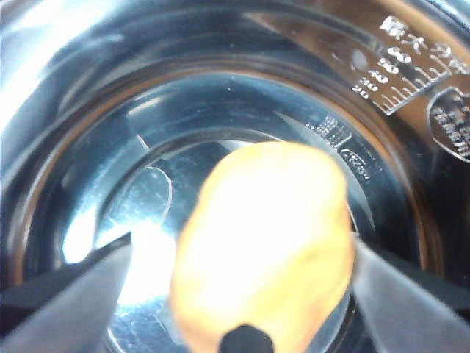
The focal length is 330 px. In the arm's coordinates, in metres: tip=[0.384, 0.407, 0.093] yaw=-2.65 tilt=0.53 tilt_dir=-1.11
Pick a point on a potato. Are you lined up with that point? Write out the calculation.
Potato: pixel (264, 246)
Where the gripper would land: (240, 239)
Offset right in the picture ≈ 0.006 m
Offset up in the picture ≈ -0.001 m
Picture right, in the arm's axes = (cos(yaw), sin(yaw)) = (cos(-2.65), sin(-2.65)) = (-0.882, -0.472)
Picture up, in the arm's axes = (-sin(yaw), cos(yaw)) = (0.472, -0.882)
Move = offset right * picture right + offset up * picture up = 0.006 * (-0.882, -0.472) + (-0.001) * (0.472, -0.882) = (-0.006, -0.002) m
Target = tip + move = (0.384, 0.407) + (-0.006, -0.002) = (0.378, 0.405) m
Length of the move = sqrt((-0.006)^2 + (-0.002)^2) = 0.006 m
Lined up (within 0.02 m)? 0.006 < 0.02, so yes
